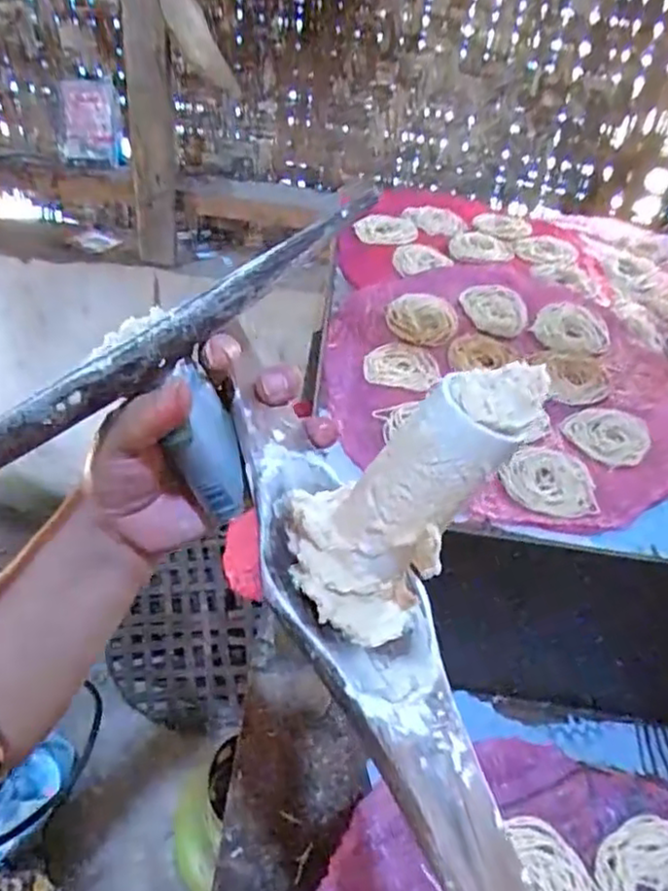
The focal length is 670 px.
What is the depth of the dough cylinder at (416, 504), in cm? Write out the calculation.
Endpoints: (541, 364), (348, 638)
Physical span ≈ 11.2 cm
Apparent span = √((541 − 348)² + (638 − 364)²) = 335 px
Distance from the camera = focal length × physical span / apparent span = 670 × 11.2 / 335 = 22.4 cm
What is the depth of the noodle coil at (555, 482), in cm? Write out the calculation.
Endpoints: (498, 475), (598, 508)
Physical span ≈ 8.6 cm
Apparent span = √((598 − 498)² + (508 − 475)²) = 105 px
Distance from the camera = focal length × physical span / apparent span = 670 × 8.6 / 105 = 54.9 cm
